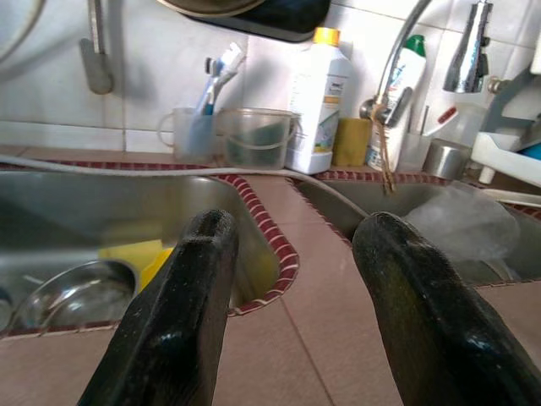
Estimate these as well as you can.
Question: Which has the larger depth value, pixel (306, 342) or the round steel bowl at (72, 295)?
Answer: The round steel bowl at (72, 295).

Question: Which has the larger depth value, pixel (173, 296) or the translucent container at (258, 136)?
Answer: The translucent container at (258, 136).

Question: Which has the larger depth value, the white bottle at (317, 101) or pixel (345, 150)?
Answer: Pixel (345, 150).

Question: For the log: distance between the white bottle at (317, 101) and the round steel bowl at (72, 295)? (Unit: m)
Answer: Approx. 0.436 m.

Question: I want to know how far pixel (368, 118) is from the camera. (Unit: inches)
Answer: Approx. 25.2 in.

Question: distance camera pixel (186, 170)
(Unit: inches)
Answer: Approx. 19.6 in.

